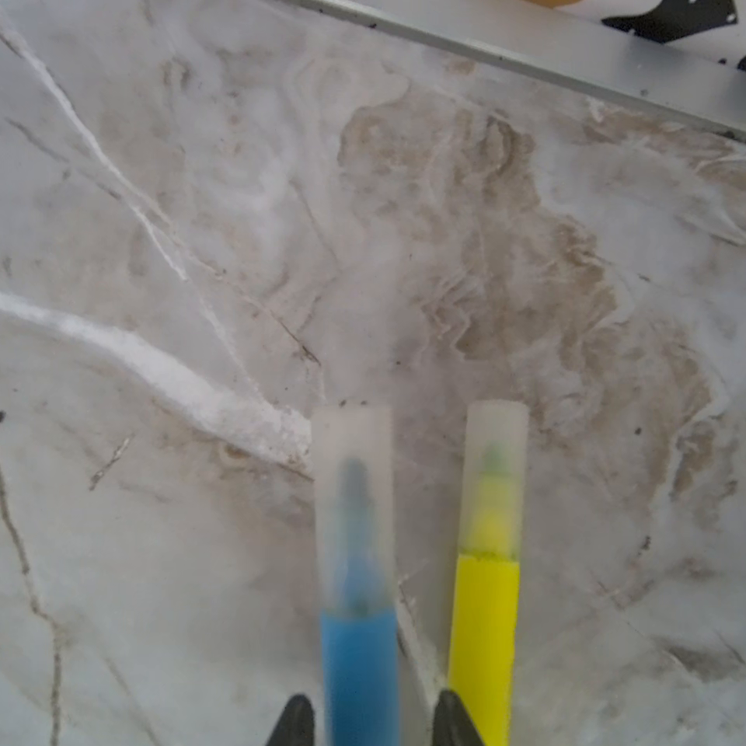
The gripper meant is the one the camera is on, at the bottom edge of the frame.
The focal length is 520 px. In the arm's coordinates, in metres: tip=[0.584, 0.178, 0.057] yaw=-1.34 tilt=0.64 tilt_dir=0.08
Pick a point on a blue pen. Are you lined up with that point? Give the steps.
Blue pen: pixel (359, 687)
Going straight down, the gripper lands at: (359, 690)
Gap right in the image ~ 0.000 m
Gap up in the image ~ 0.001 m
Image right, in the arm's axes = (cos(yaw), sin(yaw)) = (cos(-1.34), sin(-1.34)) = (0.229, -0.973)
Image up, in the arm's axes = (-sin(yaw), cos(yaw)) = (0.973, 0.229)
Move = gap right * image right + gap up * image up = 0.000 * (0.229, -0.973) + 0.001 * (0.973, 0.229) = (0.001, 0.000) m
New position = tip + move = (0.584, 0.178) + (0.001, 0.000) = (0.585, 0.178) m
Distance to move = sqrt(0.001**2 + 0.000**2) = 0.001 m
Lined up (within 0.02 m)? 0.001 < 0.02, so yes
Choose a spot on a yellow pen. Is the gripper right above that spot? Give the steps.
Yellow pen: pixel (483, 606)
Going straight down, the gripper lands at: (359, 690)
Gap right in the image ~ 0.029 m
Gap up in the image ~ 0.015 m
Image right, in the arm's axes = (cos(yaw), sin(yaw)) = (cos(-1.34), sin(-1.34)) = (0.229, -0.973)
Image up, in the arm's axes = (-sin(yaw), cos(yaw)) = (0.973, 0.229)
Move = gap right * image right + gap up * image up = 0.029 * (0.229, -0.973) + 0.015 * (0.973, 0.229) = (0.021, -0.025) m
New position = tip + move = (0.584, 0.178) + (0.021, -0.025) = (0.605, 0.153) m
Distance to move = sqrt(0.021**2 + (-0.025)**2) = 0.033 m
Lined up (within 0.02 m)? 0.033 >= 0.02, so no
